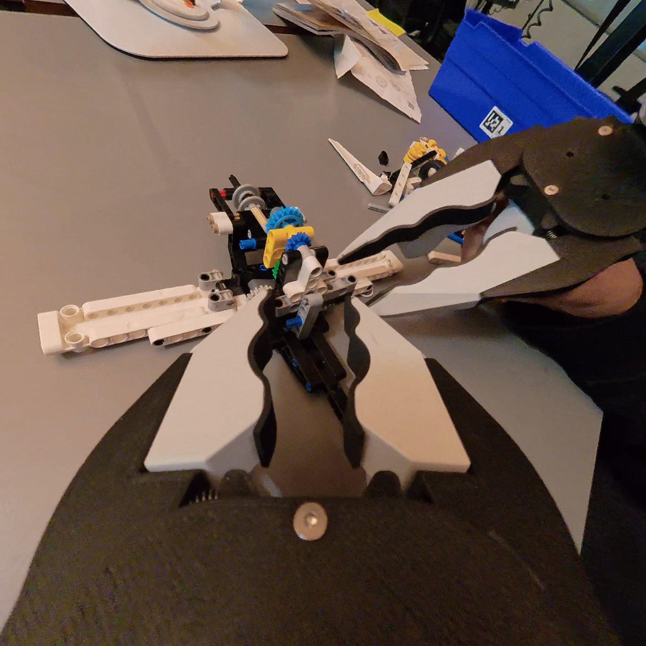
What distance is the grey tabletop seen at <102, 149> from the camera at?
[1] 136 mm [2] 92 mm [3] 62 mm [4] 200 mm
[4]
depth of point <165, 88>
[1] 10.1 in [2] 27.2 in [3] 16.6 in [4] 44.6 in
[1]
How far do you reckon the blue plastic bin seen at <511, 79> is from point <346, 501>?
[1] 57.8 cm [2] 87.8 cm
[1]
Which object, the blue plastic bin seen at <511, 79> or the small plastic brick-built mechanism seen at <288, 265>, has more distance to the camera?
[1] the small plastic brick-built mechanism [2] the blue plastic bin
[2]
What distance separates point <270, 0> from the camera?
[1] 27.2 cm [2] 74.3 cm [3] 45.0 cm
[3]
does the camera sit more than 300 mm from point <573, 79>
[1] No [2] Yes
[2]
